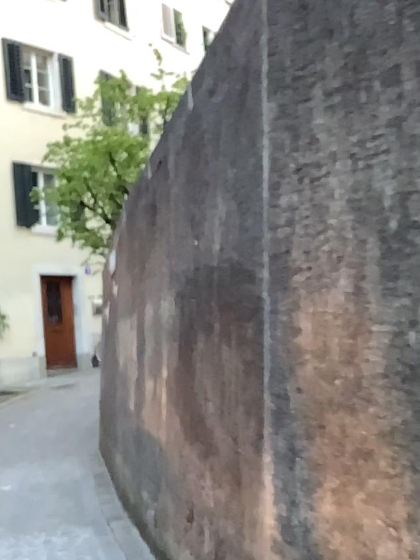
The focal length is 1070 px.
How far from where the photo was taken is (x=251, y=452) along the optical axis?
394 centimetres

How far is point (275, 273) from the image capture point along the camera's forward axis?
374 cm

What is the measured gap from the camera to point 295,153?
12.0 ft

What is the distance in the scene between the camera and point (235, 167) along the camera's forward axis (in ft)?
14.6

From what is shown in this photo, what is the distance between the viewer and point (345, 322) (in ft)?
10.7

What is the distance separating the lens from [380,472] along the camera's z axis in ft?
9.89

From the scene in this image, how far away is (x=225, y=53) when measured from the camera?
16.1 feet
